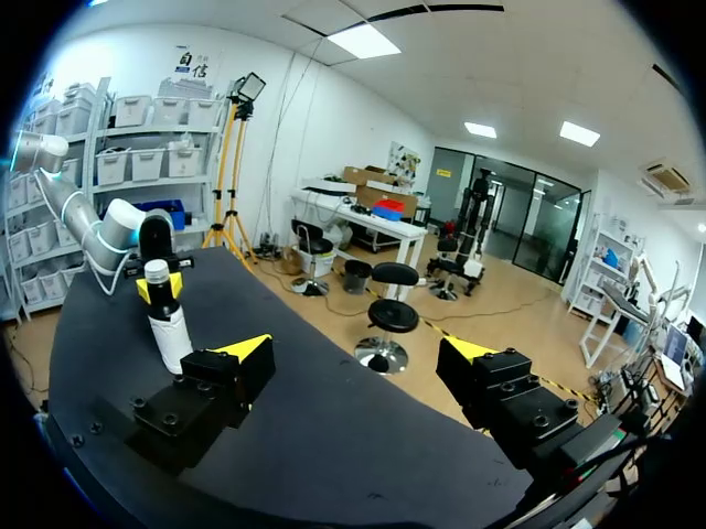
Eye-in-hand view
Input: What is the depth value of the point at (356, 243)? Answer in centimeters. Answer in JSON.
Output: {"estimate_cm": 338}
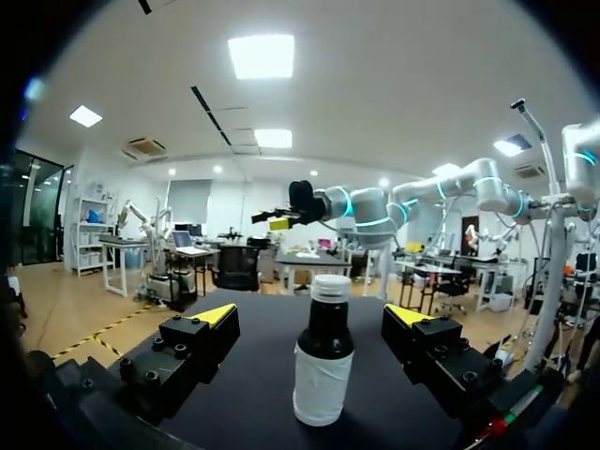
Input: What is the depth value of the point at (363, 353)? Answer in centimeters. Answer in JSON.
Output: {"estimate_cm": 37}
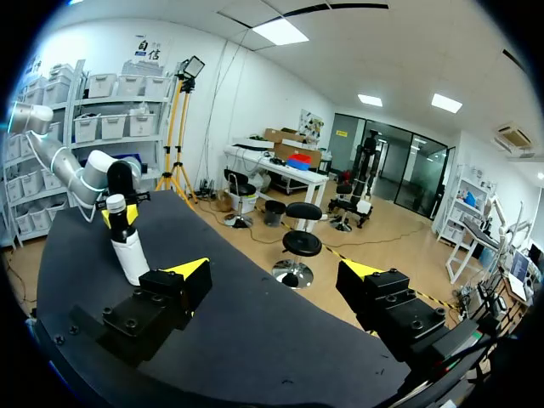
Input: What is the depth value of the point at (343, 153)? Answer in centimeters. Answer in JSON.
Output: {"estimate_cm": 479}
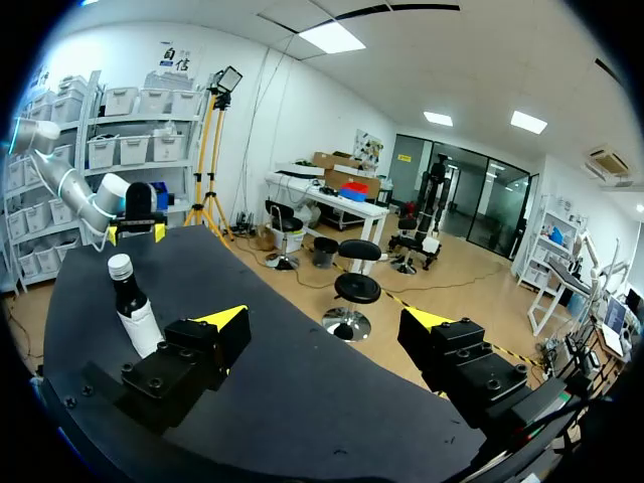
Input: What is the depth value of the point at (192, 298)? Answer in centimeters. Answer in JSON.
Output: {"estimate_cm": 41}
